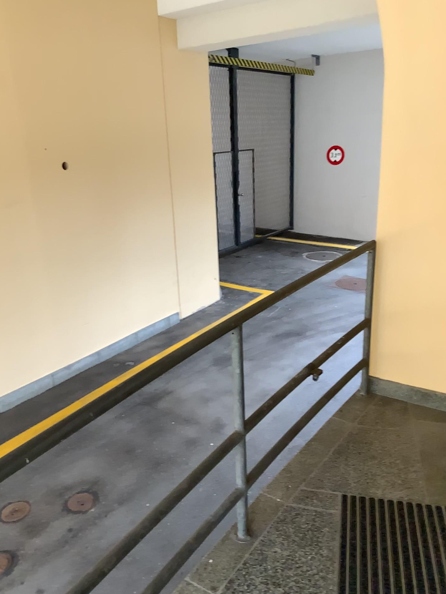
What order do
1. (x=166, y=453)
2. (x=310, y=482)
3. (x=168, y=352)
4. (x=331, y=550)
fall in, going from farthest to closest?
(x=166, y=453) → (x=310, y=482) → (x=331, y=550) → (x=168, y=352)

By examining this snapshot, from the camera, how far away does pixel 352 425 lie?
8.96ft

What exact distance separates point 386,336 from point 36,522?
256cm

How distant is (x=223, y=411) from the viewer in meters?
4.62

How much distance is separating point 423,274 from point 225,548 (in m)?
1.72

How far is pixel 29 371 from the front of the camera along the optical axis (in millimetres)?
4938

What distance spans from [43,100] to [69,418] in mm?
4239

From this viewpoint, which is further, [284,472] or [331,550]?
[284,472]

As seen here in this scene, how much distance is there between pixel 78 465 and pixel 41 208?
240 cm

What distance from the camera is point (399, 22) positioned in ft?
7.95

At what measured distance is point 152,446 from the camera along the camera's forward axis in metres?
4.09

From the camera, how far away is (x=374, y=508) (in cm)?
212

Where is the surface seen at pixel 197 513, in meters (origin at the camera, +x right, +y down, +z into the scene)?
(-0.16, 1.32, 3.08)

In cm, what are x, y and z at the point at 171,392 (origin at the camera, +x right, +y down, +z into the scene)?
(-51, 94, 496)

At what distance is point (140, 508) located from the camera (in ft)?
11.2

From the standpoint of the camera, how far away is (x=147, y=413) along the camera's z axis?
455 centimetres

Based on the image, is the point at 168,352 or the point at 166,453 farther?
the point at 166,453

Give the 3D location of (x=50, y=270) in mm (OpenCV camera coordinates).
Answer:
(-1708, -267, 4970)

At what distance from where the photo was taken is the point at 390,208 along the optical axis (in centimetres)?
269

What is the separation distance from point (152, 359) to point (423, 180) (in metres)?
1.89

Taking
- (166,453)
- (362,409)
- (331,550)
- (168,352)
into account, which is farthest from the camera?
(166,453)

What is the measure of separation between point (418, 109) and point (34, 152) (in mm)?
3464

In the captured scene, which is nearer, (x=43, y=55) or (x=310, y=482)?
(x=310, y=482)
